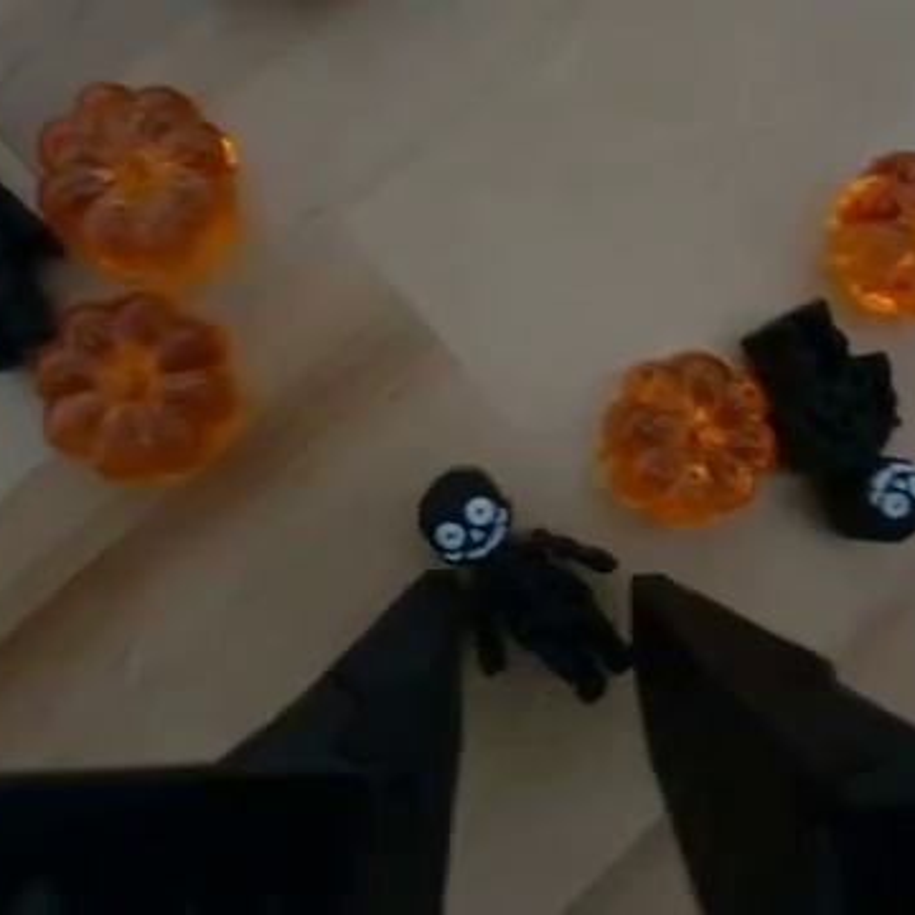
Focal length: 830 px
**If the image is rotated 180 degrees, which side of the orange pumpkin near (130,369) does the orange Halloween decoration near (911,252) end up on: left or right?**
Left.

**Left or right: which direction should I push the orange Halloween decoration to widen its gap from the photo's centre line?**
Right.

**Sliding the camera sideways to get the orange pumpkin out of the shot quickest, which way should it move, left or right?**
Right.

